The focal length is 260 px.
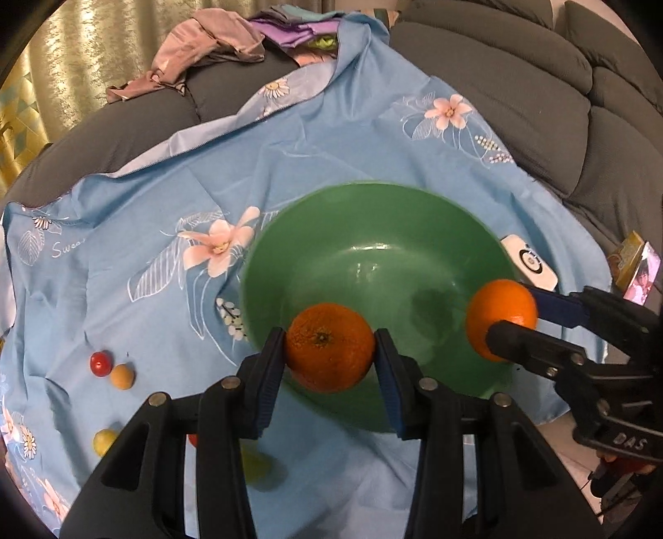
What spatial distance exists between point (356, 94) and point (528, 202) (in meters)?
0.449

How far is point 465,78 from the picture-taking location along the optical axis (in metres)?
0.445

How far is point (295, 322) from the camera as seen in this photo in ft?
0.358

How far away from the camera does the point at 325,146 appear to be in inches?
16.72

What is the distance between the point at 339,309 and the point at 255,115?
1.626 ft

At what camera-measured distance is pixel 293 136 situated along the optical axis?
41.0cm

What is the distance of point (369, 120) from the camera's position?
1.676 ft

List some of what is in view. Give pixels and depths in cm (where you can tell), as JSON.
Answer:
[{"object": "grey sofa", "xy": [560, 104]}, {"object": "blue floral cloth", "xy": [166, 199], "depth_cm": 34.3}, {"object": "green bowl", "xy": [373, 232], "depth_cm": 25.5}, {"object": "small printed box", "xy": [634, 265]}]

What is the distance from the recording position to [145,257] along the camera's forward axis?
0.266m

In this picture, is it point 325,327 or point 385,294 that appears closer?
point 325,327

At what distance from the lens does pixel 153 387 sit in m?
0.182

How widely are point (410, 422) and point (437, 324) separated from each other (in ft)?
0.553

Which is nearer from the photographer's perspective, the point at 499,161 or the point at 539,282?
the point at 539,282

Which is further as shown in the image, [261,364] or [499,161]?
[499,161]

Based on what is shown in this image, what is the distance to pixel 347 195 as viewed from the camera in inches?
9.05

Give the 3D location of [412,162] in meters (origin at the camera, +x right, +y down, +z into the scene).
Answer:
(0.142, -0.192, 0.405)

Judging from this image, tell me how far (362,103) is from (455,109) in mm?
221

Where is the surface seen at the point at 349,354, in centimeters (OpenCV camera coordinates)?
(0.7, 3.3, 9.8)
